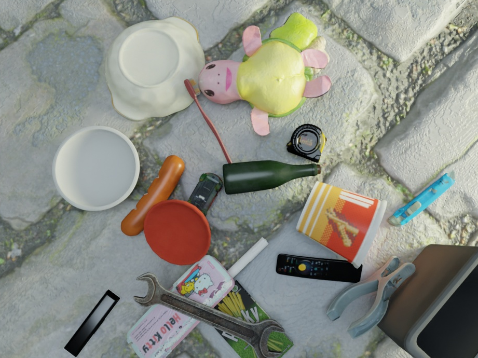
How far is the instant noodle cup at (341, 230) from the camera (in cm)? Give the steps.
Endpoints: (304, 204), (375, 235)
Actual size ≈ 13.3 cm
Apparent size = sqrt((375 - 304)^2 + (235 - 204)^2) = 77 px
Focal length ≈ 480 px
Depth = focal length * actual size / apparent size = 480 * 13.3 / 77 = 82.9 cm
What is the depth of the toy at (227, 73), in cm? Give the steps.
Endpoints: (251, 124), (328, 54)
Actual size ≈ 18.6 cm
Apparent size = sqrt((328 - 251)^2 + (124 - 54)^2) = 104 px
Depth = focal length * actual size / apparent size = 480 * 18.6 / 104 = 85.8 cm
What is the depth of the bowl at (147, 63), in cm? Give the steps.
Endpoints: (154, 19), (153, 117)
Actual size ≈ 17.8 cm
Apparent size = sqrt((154 - 153)^2 + (117 - 19)^2) = 98 px
Depth = focal length * actual size / apparent size = 480 * 17.8 / 98 = 87.2 cm
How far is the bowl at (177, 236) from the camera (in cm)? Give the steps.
Endpoints: (143, 231), (210, 231)
Actual size ≈ 11.6 cm
Apparent size = 210 - 143 = 67 px
Depth = focal length * actual size / apparent size = 480 * 11.6 / 67 = 83.1 cm
